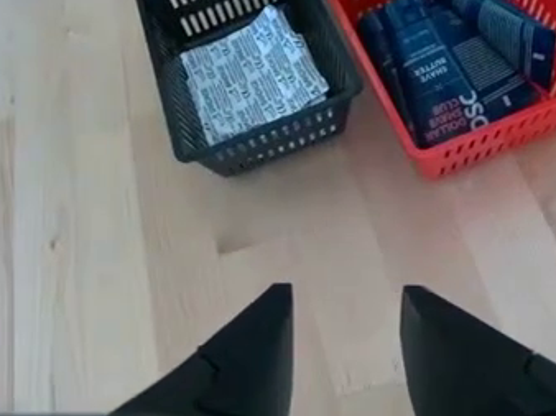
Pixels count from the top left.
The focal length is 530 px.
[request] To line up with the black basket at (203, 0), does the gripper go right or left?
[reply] left
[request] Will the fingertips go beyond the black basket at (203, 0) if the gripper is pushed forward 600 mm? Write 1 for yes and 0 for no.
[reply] 1
